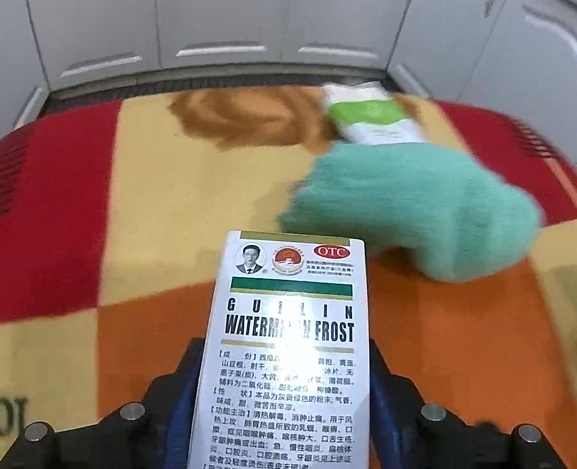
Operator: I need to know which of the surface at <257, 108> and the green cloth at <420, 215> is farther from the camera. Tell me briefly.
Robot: It would be the surface at <257, 108>.
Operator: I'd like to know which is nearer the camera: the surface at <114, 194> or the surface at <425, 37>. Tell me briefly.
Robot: Should be the surface at <114, 194>.
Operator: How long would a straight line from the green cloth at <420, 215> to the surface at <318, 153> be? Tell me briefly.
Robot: Around 9 centimetres.
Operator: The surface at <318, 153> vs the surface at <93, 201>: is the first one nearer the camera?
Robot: no
